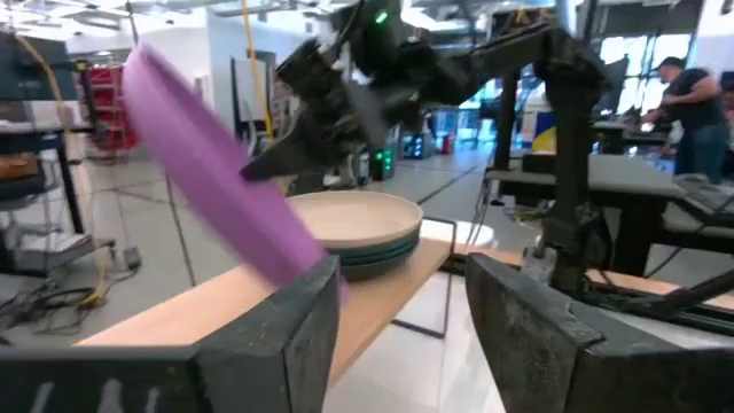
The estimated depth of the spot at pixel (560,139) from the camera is 1.9ft.
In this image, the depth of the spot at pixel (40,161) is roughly 8.5ft.
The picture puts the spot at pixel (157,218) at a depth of 11.1ft.
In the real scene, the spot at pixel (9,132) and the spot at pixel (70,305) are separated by 3.3ft, point to point.
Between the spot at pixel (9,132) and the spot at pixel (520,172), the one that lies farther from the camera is the spot at pixel (9,132).
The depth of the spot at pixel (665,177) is 3.3ft.
